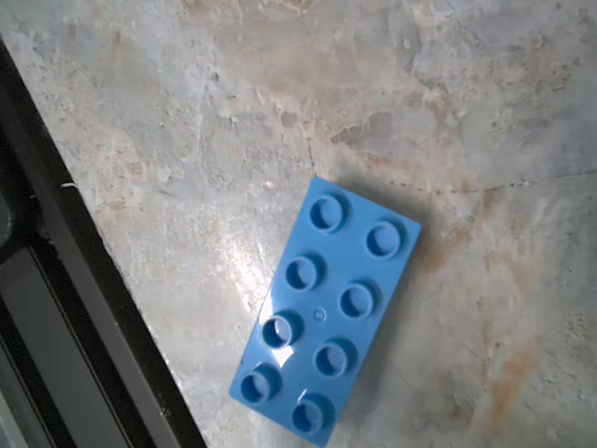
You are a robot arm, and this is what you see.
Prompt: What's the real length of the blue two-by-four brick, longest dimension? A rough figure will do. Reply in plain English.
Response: Somewhere around 63 mm.

